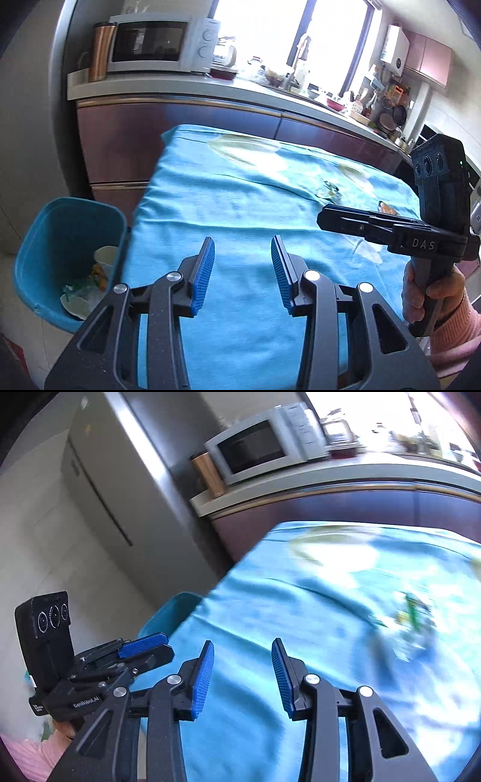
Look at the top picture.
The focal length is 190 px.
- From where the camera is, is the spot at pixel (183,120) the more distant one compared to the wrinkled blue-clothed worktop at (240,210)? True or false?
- True
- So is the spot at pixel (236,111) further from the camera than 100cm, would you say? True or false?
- False
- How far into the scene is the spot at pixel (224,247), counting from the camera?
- 18cm
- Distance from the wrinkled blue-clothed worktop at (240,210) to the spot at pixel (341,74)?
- 183cm
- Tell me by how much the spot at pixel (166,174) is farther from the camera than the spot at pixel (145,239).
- 8cm
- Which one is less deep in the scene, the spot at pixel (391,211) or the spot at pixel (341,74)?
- The spot at pixel (391,211)
